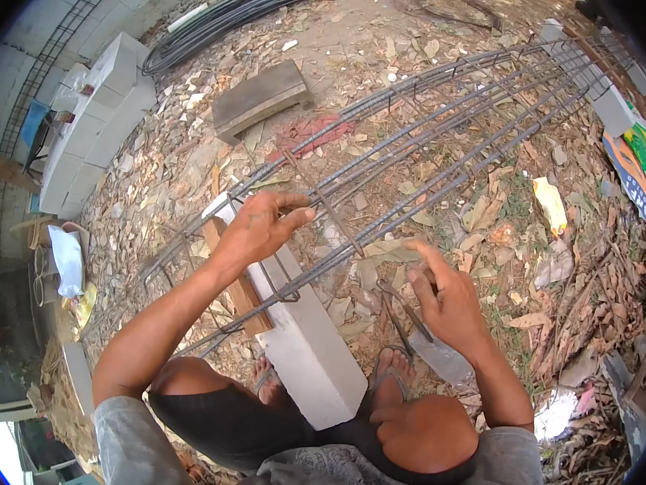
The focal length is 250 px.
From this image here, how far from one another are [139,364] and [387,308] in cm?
56.6

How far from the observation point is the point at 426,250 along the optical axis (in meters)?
0.28

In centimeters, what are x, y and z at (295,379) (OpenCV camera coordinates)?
(-5.4, 27.8, 44.7)

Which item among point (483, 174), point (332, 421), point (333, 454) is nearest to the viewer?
point (333, 454)

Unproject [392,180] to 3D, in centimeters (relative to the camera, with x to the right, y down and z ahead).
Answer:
(19.1, -17.1, 65.4)

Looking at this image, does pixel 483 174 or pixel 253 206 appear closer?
pixel 253 206

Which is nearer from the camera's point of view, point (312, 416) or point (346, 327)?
point (312, 416)

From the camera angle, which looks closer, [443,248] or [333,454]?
[333,454]

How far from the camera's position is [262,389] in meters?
0.59

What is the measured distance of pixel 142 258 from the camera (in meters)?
0.92

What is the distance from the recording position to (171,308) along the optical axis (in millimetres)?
240

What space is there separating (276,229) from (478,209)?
556 millimetres

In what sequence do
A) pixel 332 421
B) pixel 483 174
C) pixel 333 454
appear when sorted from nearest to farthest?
pixel 333 454
pixel 332 421
pixel 483 174

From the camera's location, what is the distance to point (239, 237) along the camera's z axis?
28.1 cm

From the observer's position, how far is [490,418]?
0.25 metres

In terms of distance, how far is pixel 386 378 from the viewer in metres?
0.53

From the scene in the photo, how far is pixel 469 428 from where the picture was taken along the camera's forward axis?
0.577ft

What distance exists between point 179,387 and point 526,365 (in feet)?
2.51

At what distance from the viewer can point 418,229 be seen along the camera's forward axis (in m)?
0.63

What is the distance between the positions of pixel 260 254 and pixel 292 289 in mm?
136

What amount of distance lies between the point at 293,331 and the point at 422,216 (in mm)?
430

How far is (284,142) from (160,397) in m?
0.75

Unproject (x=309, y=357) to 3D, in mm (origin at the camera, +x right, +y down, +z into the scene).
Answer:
(-25, 223, 446)
